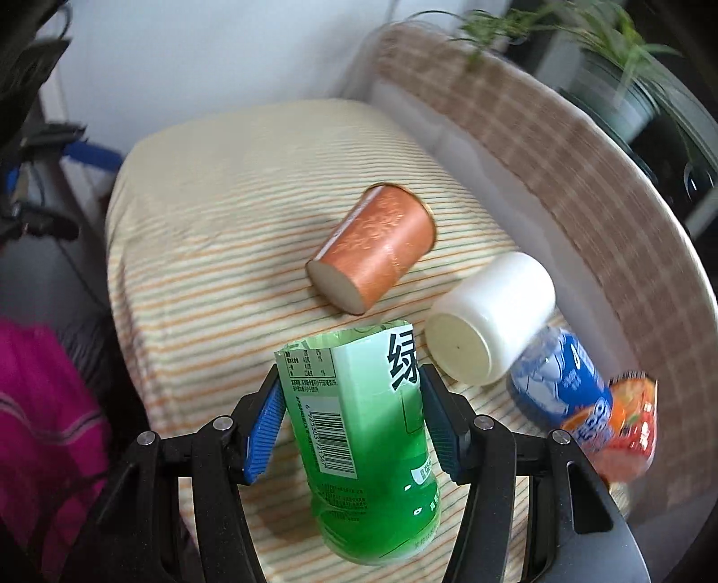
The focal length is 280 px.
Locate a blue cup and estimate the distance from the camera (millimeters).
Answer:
(560, 385), 153 millimeters

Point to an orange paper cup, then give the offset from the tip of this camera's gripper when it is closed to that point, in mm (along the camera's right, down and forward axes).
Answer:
(374, 250), offset (11, -66, 39)

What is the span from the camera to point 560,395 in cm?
15.4

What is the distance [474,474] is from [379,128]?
457 millimetres

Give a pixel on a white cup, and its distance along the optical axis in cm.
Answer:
(488, 318), 14.8 cm

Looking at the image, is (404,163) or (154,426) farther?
(404,163)

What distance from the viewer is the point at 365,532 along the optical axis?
84 mm

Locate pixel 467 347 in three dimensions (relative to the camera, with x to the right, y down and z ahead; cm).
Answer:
(7.1, 3.1, 16.1)

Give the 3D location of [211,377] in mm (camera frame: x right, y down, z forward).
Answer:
(-94, 52, 158)

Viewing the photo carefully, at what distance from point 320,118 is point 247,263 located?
30.1cm

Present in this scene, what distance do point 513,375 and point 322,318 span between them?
162 mm

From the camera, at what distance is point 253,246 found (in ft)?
0.71

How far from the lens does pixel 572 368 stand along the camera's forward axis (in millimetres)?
151

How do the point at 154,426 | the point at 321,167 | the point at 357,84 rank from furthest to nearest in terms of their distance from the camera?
the point at 357,84, the point at 321,167, the point at 154,426

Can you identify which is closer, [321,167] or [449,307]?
[449,307]

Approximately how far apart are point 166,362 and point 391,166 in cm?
32.5

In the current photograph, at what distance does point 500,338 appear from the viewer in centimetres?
14.5

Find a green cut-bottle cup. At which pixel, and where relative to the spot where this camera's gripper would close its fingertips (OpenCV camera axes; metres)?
(363, 443), offset (0.002, 0.014, -0.043)

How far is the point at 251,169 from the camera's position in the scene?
267mm

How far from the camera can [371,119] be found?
15.81 inches

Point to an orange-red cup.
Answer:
[628,425]

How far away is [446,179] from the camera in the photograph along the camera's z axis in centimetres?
34.4
